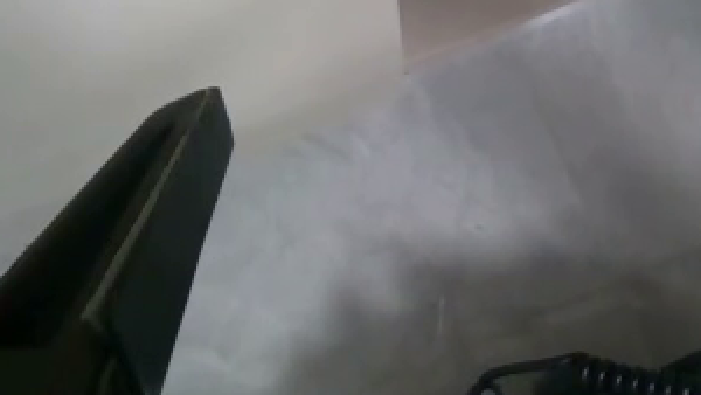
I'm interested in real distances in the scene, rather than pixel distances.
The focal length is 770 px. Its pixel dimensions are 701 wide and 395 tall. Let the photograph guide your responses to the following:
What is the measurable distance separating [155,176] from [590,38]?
667mm

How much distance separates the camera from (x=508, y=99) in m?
0.715

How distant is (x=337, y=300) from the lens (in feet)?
2.331

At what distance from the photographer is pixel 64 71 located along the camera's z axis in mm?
308

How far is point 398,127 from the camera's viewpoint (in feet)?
2.359

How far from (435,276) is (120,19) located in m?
0.475

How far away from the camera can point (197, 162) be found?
136mm

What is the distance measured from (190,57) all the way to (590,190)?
46.8cm

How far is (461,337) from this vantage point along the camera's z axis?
699 millimetres

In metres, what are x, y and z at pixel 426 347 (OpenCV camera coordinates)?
(0.070, 0.135, 0.700)

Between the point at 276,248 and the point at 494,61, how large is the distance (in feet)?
0.886

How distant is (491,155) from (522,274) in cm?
11.5

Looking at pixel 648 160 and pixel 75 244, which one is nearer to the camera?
pixel 75 244

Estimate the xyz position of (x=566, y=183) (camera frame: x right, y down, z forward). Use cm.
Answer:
(20.5, -1.4, 70.5)

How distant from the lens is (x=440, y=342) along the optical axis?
2.296 ft

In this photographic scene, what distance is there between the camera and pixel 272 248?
0.718 meters

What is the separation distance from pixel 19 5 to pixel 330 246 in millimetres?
488

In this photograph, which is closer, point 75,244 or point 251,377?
point 75,244

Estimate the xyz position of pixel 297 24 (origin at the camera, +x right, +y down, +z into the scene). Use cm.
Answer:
(-2.4, -8.1, 35.5)

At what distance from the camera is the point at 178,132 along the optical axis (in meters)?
0.134
